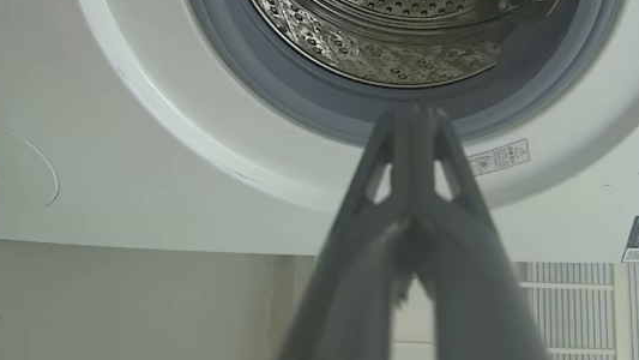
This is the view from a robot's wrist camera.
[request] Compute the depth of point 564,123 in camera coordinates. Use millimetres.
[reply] 502 millimetres.
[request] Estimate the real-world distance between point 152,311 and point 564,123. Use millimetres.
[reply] 889 millimetres.
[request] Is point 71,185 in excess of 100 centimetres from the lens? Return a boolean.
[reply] False
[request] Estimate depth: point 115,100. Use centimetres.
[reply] 55.7 centimetres.
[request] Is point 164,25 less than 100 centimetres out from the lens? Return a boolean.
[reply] True
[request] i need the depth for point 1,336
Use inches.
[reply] 31.9 inches.
